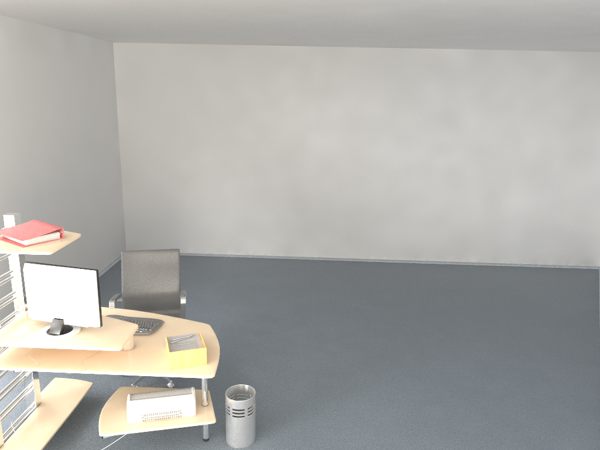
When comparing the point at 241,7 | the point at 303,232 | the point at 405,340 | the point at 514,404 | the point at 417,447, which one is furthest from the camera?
the point at 303,232

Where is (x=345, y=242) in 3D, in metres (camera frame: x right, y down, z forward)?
(0.67, 0.26, 7.62)

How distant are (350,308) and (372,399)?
72.0 inches

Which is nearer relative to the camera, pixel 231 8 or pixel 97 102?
pixel 231 8

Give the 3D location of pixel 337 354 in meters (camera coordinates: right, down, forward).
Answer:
(0.36, 1.22, 4.90)

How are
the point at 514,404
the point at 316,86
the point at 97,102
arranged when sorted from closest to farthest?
1. the point at 514,404
2. the point at 97,102
3. the point at 316,86

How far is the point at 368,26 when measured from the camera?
4.81 metres

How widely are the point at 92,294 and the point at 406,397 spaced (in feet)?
8.46

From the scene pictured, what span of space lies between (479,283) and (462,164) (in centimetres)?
168

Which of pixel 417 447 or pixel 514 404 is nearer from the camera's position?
pixel 417 447

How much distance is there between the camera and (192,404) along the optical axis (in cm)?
341

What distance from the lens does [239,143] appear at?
7324 mm

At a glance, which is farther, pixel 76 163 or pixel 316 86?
pixel 316 86

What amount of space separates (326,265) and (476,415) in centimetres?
368

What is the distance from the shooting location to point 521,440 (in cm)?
372

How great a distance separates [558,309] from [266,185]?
4070 mm

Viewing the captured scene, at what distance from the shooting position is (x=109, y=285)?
6.51m

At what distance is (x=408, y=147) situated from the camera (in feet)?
23.8

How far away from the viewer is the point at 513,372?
465cm

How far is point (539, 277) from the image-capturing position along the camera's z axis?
7.13 meters

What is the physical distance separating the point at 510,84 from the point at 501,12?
3.46 metres

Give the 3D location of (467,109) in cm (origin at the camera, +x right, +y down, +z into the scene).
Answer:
(228, -157, 709)

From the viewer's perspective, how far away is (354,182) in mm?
7392
